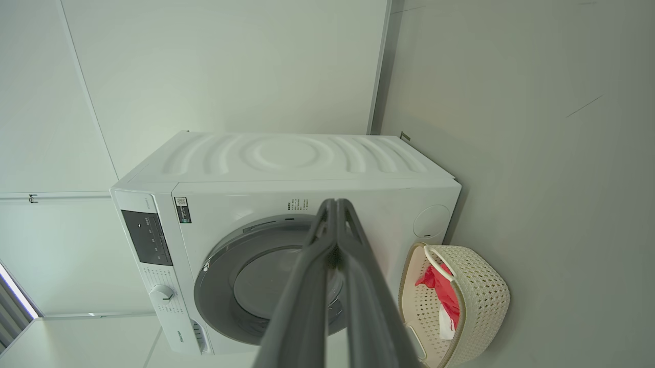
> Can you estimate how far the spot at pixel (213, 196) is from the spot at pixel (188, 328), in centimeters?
~45.0 centimeters
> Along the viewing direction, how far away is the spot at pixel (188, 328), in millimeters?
~728 millimeters
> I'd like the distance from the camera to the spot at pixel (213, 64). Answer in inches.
~32.5 inches
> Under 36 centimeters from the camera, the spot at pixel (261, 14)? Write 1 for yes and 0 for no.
0
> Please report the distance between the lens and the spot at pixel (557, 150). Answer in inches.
~16.5 inches
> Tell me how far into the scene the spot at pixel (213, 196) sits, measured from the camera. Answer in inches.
~21.5 inches
